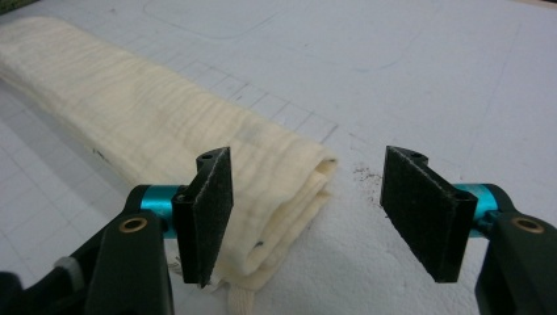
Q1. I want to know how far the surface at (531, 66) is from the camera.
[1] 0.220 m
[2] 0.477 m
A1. [1] 0.220 m

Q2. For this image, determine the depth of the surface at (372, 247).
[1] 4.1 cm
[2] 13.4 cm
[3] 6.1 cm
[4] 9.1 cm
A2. [2] 13.4 cm

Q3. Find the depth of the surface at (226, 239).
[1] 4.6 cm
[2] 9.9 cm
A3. [2] 9.9 cm

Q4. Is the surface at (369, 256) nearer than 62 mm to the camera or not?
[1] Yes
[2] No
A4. [2] No

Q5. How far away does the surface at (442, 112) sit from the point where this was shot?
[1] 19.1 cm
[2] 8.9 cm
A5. [1] 19.1 cm

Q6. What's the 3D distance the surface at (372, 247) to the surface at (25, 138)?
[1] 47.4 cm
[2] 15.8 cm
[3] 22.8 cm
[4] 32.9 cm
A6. [3] 22.8 cm

